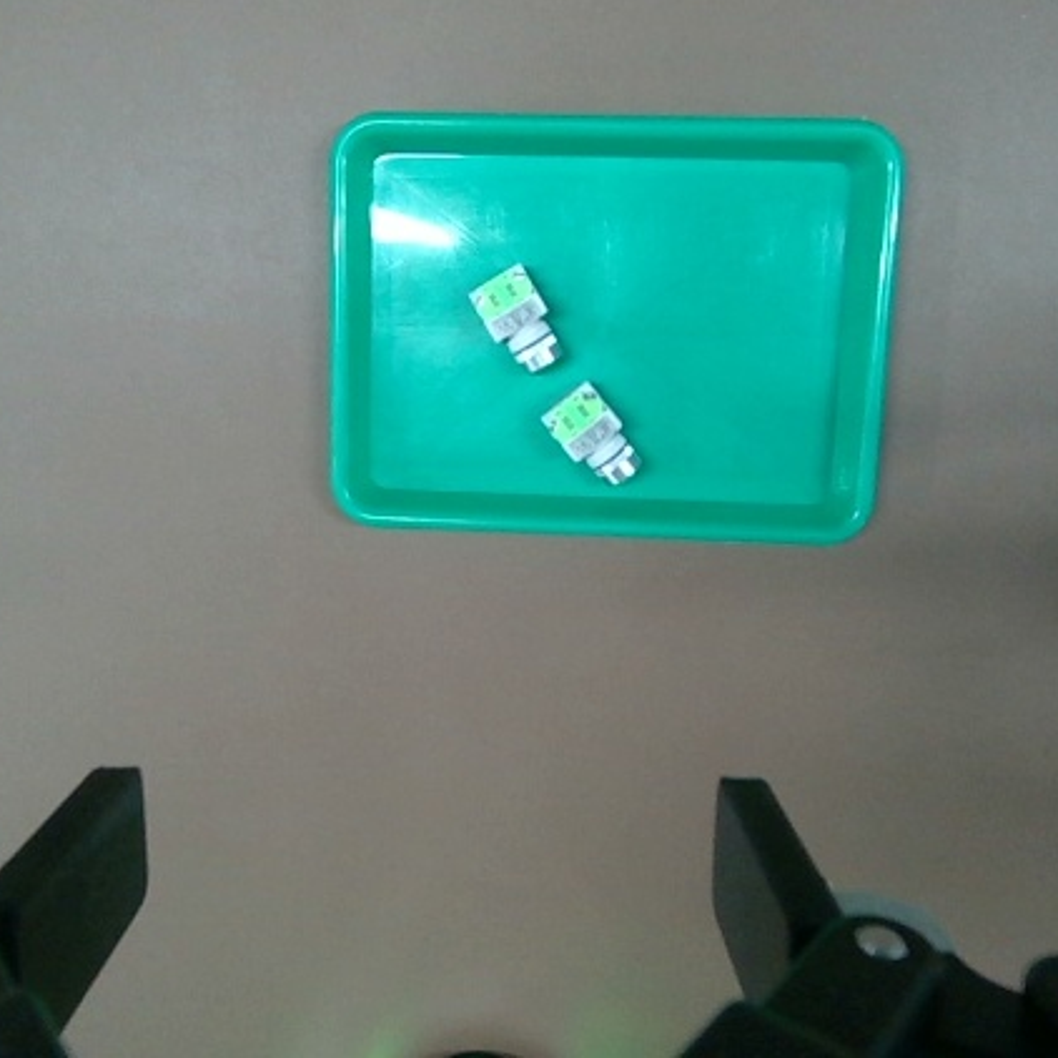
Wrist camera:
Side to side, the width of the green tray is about 33.7 cm.
